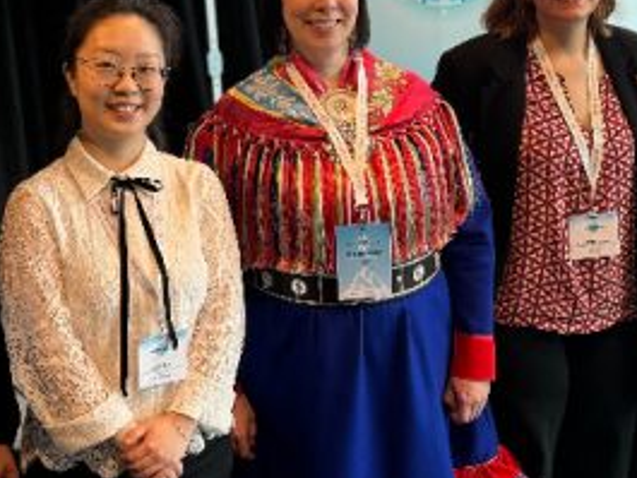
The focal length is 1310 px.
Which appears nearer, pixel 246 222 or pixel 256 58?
pixel 246 222

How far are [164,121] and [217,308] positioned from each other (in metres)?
2.07

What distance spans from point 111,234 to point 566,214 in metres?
0.88

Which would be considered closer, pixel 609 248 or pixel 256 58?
pixel 609 248

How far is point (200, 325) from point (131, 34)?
1.56ft

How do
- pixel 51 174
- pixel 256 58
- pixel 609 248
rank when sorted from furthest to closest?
pixel 256 58 > pixel 609 248 > pixel 51 174

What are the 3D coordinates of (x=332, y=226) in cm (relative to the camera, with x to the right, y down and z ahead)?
(2, -2, 217)

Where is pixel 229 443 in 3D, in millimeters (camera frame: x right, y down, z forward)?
(-148, 338, 2175)

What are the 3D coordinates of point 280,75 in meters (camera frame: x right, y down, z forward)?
(-0.07, -0.28, 2.24)

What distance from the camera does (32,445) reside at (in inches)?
80.5

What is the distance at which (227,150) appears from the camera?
2.24 metres

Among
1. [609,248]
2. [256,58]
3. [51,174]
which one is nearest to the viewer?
[51,174]

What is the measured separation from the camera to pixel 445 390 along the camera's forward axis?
2.41 meters

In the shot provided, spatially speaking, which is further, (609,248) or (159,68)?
(609,248)

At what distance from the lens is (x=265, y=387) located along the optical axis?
2260 millimetres

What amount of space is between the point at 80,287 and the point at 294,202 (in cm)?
40

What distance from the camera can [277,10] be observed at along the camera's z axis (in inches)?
88.2

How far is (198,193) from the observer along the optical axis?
2.11 metres

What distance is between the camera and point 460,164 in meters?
2.31

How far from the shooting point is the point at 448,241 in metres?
2.32

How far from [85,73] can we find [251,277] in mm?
472

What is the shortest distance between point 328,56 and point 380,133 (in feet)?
0.52

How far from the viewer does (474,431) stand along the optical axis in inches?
96.3
